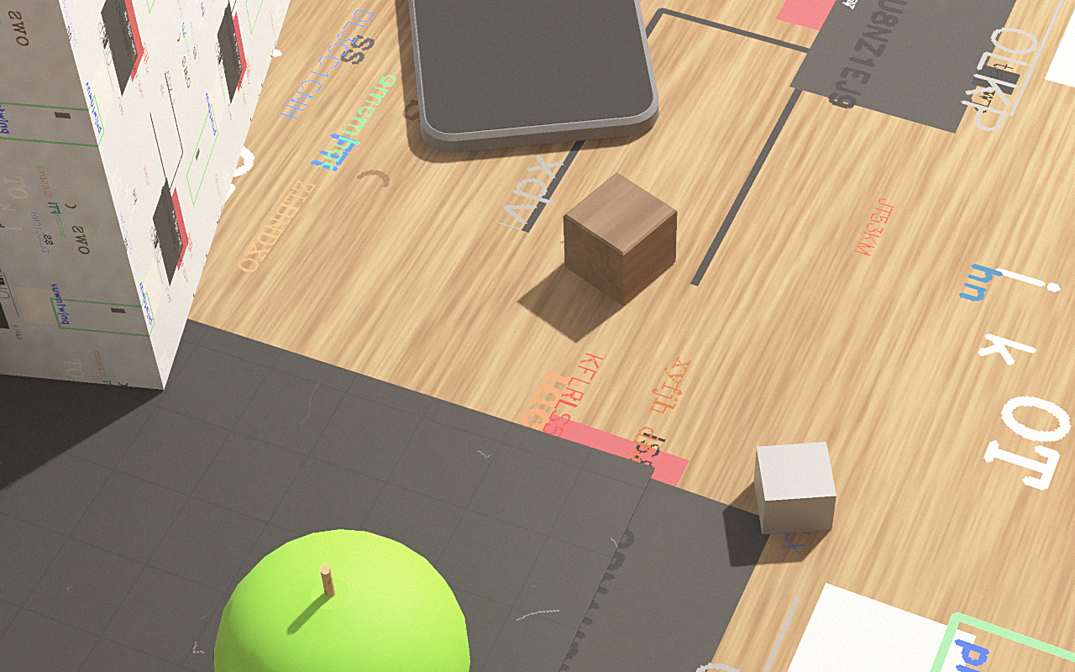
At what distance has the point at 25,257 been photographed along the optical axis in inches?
22.55

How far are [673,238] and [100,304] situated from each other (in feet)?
0.554

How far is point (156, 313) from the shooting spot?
59.7cm

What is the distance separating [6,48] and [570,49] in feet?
0.742

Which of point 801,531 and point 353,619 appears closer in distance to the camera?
point 353,619

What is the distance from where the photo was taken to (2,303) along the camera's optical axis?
1.936 ft

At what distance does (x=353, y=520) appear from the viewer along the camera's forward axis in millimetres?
580

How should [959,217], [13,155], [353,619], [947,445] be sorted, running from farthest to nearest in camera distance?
[959,217] > [947,445] > [13,155] > [353,619]

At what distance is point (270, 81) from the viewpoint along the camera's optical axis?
694 mm

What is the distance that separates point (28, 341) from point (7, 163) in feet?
0.245

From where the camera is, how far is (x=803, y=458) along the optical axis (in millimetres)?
570

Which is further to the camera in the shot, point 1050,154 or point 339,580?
point 1050,154

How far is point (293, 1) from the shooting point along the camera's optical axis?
719 mm

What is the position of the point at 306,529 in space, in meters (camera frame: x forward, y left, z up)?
(0.579, 0.063, -0.053)

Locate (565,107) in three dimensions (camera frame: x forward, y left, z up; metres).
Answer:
(0.670, -0.009, 0.073)

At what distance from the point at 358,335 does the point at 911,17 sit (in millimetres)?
223

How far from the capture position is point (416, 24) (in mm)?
698
